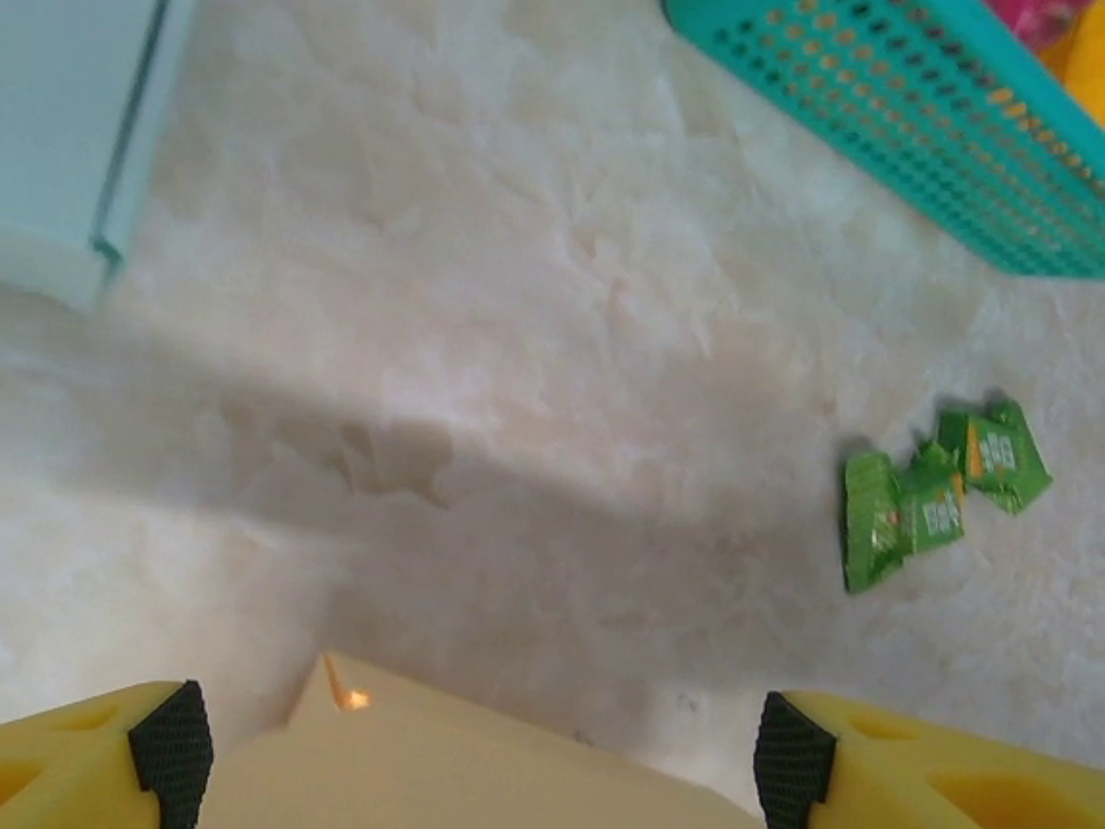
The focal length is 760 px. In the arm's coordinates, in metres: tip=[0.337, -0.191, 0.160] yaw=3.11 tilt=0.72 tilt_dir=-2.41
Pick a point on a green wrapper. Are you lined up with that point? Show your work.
Green wrapper: at (992, 443)
Spot straight below the gripper: (211, 576)
Error right in the image ≈ 0.384 m
Error up in the image ≈ 0.046 m
Image right, in the arm's axes = (cos(yaw), sin(yaw)) = (cos(3.11), sin(3.11)) = (-1.000, 0.032)
Image up, in the arm's axes = (-sin(yaw), cos(yaw)) = (-0.032, -1.000)
Move = error right × image right + error up × image up = 0.384 × (-1.000, 0.032) + 0.046 × (-0.032, -1.000) = (-0.385, -0.034) m
New position = tip + move = (0.337, -0.191) + (-0.385, -0.034) = (-0.048, -0.225) m
Distance to move = √((-0.385)² + (-0.034)²) = 0.386 m
Lined up (within 0.02 m)? 0.386 ≥ 0.02, so no
